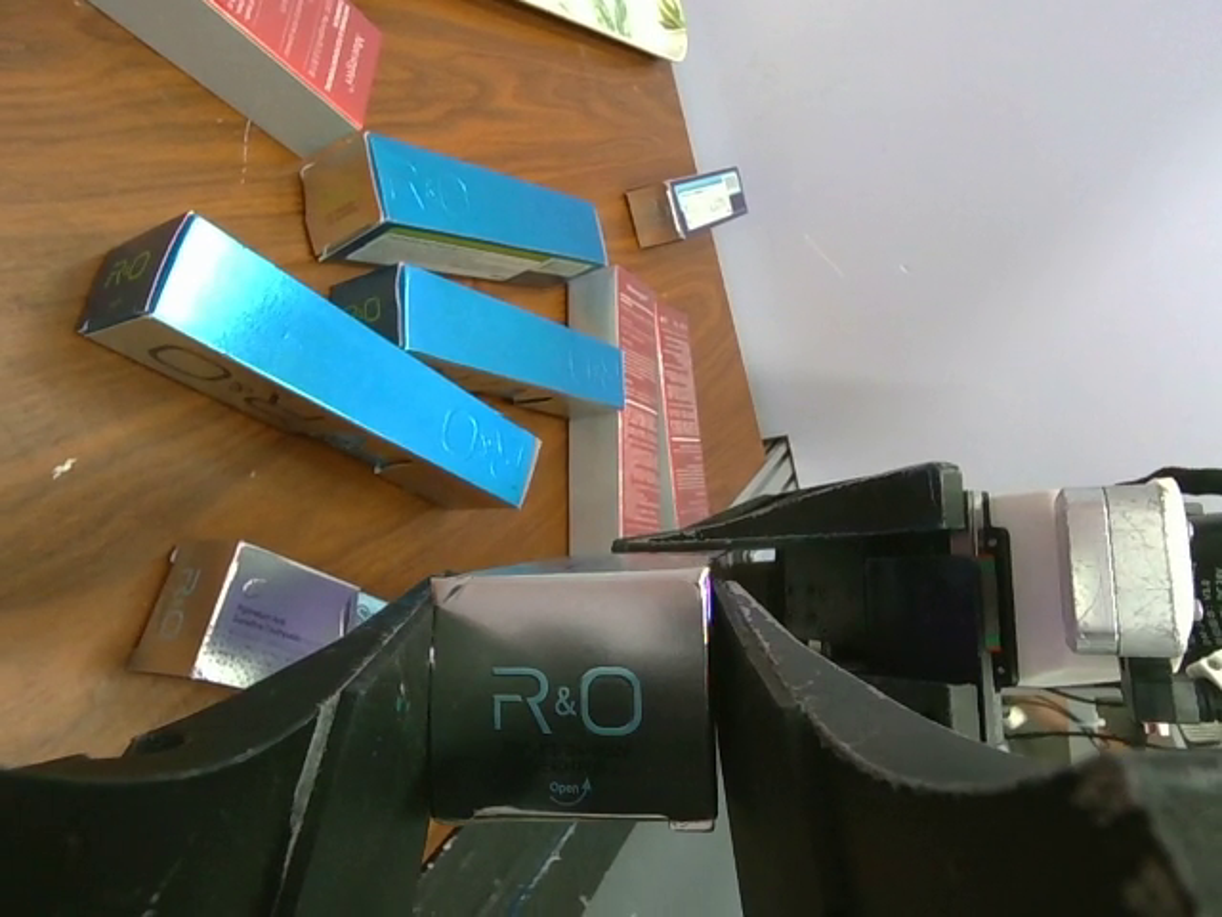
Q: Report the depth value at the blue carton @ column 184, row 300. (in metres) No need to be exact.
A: About 0.24 metres
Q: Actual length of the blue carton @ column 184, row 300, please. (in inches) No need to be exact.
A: About 8 inches
